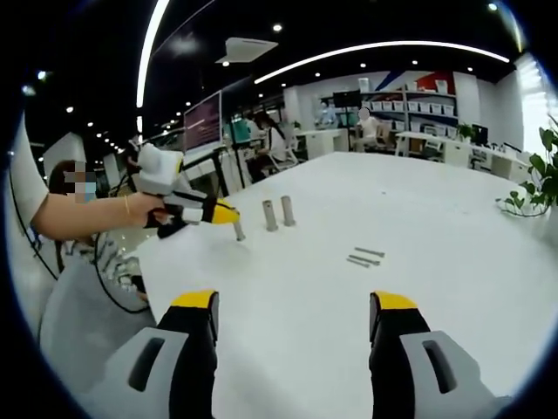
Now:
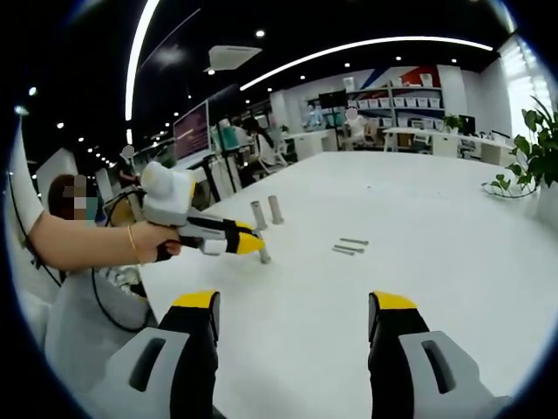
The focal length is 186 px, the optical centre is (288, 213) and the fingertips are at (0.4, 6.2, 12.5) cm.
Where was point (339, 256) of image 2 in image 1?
[354, 267]
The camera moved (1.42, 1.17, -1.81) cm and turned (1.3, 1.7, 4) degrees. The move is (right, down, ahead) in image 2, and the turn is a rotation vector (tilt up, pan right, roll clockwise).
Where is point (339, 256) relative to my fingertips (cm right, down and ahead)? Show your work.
In image 1: (354, 267)
Lens distortion: too large to triangulate
Depth ≈ 28.3 cm
Right of the camera ≈ 8.2 cm
Down from the camera ≈ 7.0 cm
Offset = (right, down, depth) − fingertips = (8.2, 7.0, 28.3) − (0.4, 6.2, 12.5) = (7.8, 0.8, 15.8) cm
Is that point where the fingertips would close? no
